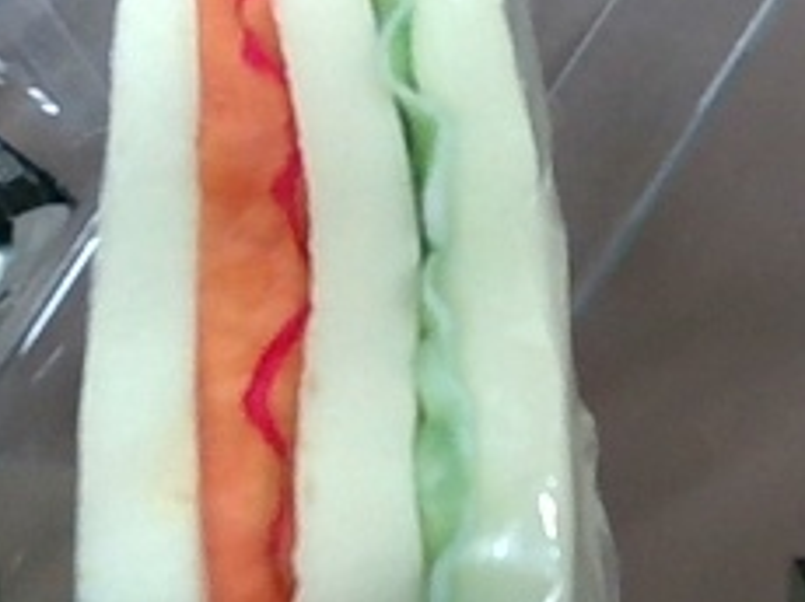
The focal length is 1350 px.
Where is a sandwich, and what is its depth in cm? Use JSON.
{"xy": [341, 519], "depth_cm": 13.8}
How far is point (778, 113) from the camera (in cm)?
37.5
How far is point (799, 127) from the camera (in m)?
0.375
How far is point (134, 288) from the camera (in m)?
0.157
